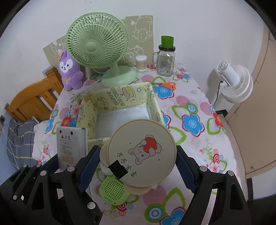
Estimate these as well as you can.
How far off is point x=87, y=53 from whoever took this picture?
=> 10.5 inches
How far off is the box at x=155, y=107 from whoever took this picture?
=> 9.5 inches
How far off is point x=123, y=201 from whoever took this picture?
=> 7.8 inches
How far off is point x=103, y=117 from whoever took this picture?
=> 13.5 inches
How far off is point x=171, y=70 from whoever took this picture?
=> 16.8 inches
How far off is point x=132, y=73 from whoever took this picture?
=> 18.4 inches
Find the depth of point x=216, y=67.
=> 22.1 inches
